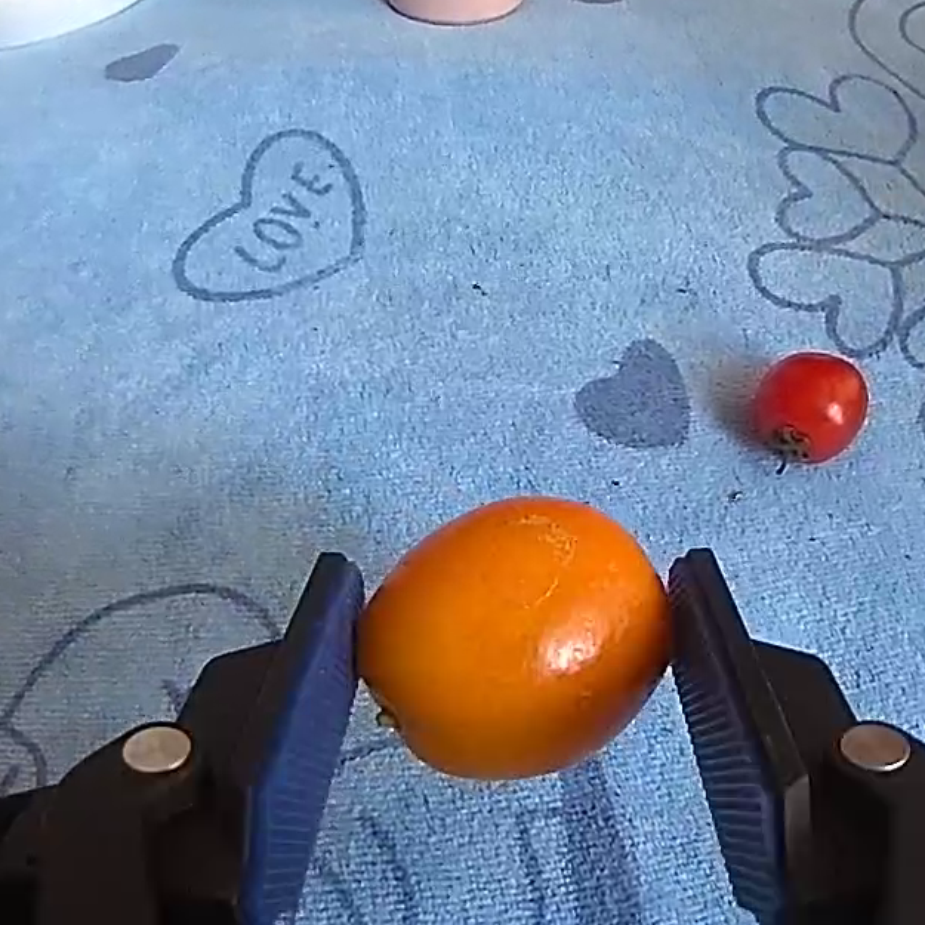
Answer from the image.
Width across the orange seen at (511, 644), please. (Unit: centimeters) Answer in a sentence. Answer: The span of the orange seen at (511, 644) from edge to edge is 3.8 centimeters.
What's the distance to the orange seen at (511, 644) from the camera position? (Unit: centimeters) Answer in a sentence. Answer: The orange seen at (511, 644) has a depth from the camera of 10.1 centimeters.
